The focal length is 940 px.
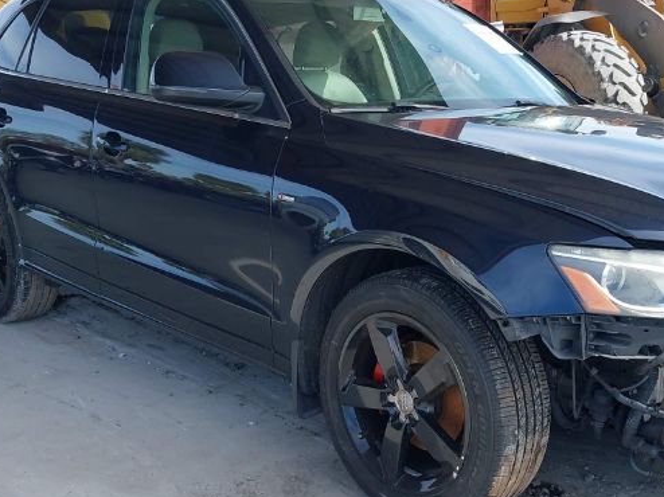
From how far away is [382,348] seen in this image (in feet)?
10.4

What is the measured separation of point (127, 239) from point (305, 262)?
3.82 ft

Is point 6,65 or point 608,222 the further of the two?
point 6,65

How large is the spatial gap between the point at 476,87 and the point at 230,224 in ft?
4.02

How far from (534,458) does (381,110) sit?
55.8 inches

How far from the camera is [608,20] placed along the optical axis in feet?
26.2

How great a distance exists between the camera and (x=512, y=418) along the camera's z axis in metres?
2.82

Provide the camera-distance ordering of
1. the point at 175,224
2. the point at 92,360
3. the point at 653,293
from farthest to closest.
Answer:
1. the point at 92,360
2. the point at 175,224
3. the point at 653,293

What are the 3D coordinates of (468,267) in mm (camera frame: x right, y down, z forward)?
(411, 59, 2830)

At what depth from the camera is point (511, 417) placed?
2.82 m

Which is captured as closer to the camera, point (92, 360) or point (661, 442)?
point (661, 442)

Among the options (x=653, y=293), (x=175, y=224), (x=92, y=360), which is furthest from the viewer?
(x=92, y=360)

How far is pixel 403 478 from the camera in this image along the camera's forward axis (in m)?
3.20

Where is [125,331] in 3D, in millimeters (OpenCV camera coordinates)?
(-1152, 465, 5330)

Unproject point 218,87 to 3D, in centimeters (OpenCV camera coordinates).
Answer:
(-43, -60, 363)

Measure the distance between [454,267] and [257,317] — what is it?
1.03m

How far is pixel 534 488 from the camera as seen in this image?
342cm

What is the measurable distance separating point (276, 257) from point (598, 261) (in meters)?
1.26

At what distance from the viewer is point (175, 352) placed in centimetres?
495

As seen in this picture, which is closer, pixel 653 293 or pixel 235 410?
pixel 653 293

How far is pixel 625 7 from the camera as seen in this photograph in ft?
26.1

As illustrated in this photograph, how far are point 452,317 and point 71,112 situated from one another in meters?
2.37

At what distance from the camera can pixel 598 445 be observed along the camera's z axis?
3.74 metres
